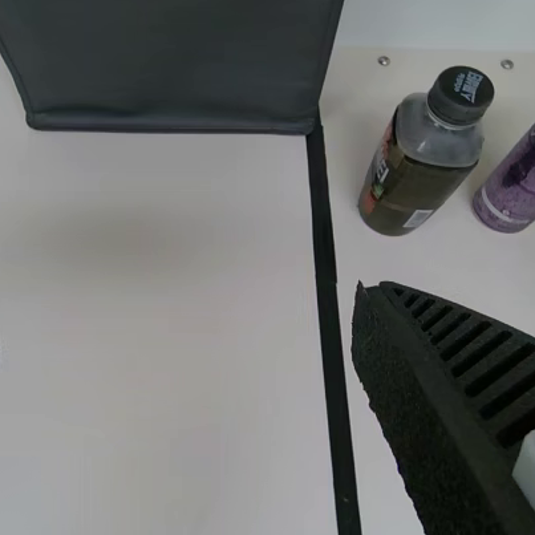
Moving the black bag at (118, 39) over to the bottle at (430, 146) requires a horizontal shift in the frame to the right.
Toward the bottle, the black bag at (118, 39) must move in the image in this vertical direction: down.
